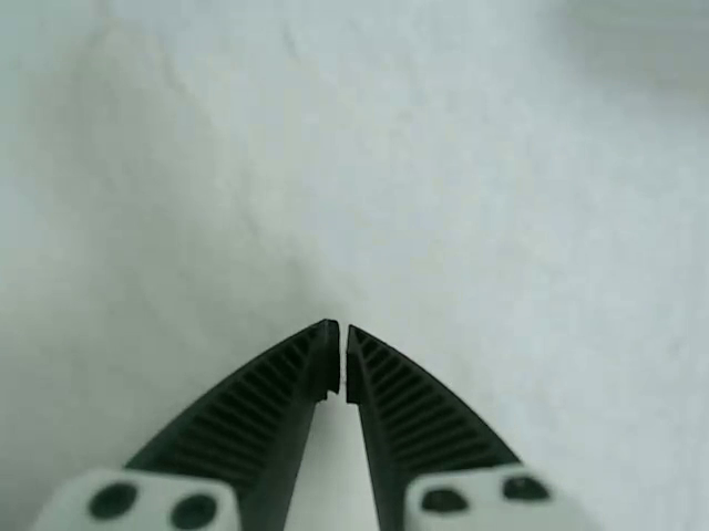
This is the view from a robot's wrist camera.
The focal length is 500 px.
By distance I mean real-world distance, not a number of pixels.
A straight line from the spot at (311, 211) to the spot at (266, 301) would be 2.8 cm long.
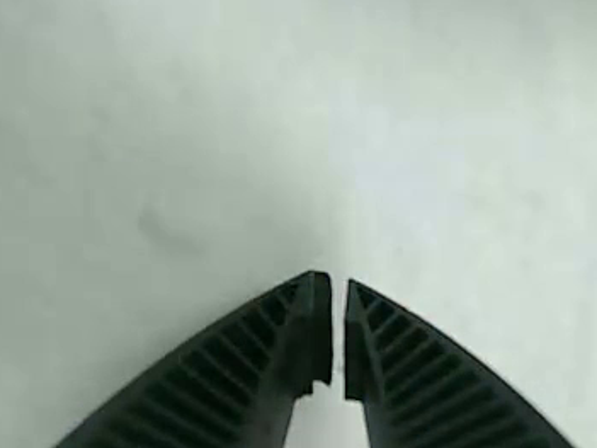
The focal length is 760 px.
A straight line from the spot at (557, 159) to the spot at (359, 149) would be 3.4 cm long.
